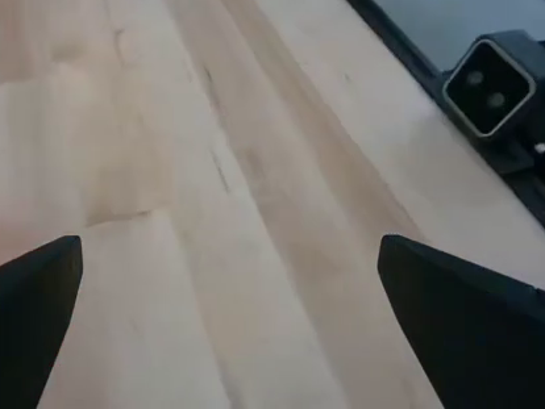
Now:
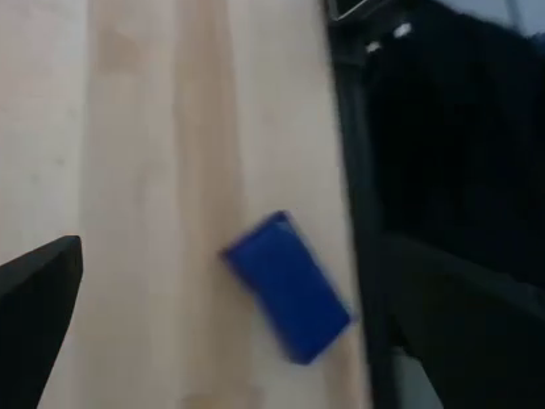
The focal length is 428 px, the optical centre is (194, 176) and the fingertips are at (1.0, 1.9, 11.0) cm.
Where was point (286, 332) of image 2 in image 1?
out of view
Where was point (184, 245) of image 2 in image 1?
out of view
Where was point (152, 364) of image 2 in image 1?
out of view
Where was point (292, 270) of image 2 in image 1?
out of view
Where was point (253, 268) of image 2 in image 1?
out of view
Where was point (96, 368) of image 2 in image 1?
out of view
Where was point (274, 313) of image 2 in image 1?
out of view
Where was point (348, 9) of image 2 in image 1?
[495, 125]
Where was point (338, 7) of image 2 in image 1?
[476, 124]
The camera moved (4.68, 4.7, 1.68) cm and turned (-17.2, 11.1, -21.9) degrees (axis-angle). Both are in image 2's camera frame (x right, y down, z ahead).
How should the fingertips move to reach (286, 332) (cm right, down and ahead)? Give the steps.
Same point in image 1: out of view, so can't triangulate
Depth by eye ≈ 18.4 cm
Right of the camera = (x - centre x) × depth / focal length = (286 - 194) × 18.4 / 428 = 4.0 cm
Down from the camera = (y - centre y) × depth / focal length = (332 - 176) × 18.4 / 428 = 6.7 cm
Offset = (right, down, depth) - fingertips = (4.0, 6.7, 18.4) - (1.0, 1.9, 11.0) = (3.0, 4.8, 7.4) cm
If I closed now, would that point be between the fingertips? no
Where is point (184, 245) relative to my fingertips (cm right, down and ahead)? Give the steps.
Same point in image 1: out of view, so can't triangulate
Depth by eye ≈ 19.4 cm
Right of the camera = (x - centre x) × depth / focal length = (184 - 194) × 19.4 / 428 = -0.5 cm
Down from the camera = (y - centre y) × depth / focal length = (245 - 176) × 19.4 / 428 = 3.1 cm
Offset = (right, down, depth) - fingertips = (-0.5, 3.1, 19.4) - (1.0, 1.9, 11.0) = (-1.5, 1.2, 8.4) cm
If I closed now, would that point be between the fingertips? no
